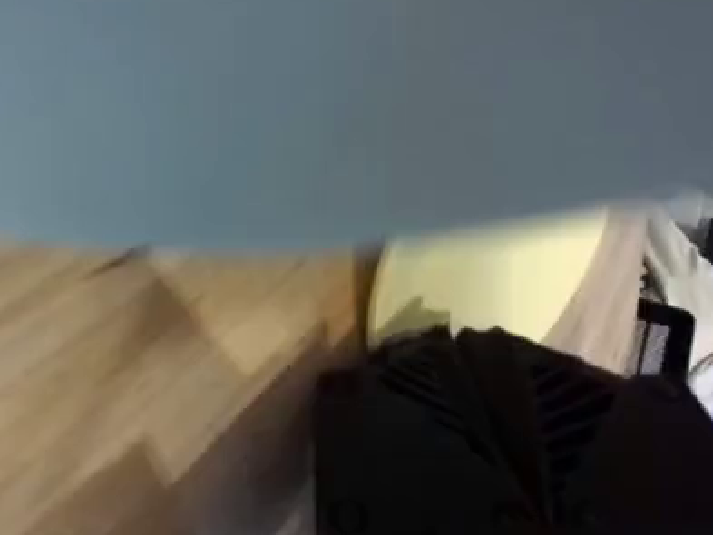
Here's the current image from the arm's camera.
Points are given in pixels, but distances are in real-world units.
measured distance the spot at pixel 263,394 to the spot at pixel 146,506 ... 36 mm.
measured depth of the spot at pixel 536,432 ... 150 mm.
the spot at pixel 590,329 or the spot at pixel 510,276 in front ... The spot at pixel 510,276.
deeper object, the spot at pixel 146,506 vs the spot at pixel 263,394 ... The spot at pixel 263,394.
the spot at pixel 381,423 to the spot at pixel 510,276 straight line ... 89 mm.
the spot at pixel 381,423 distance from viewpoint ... 145 mm.
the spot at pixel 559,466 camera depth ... 138 mm.
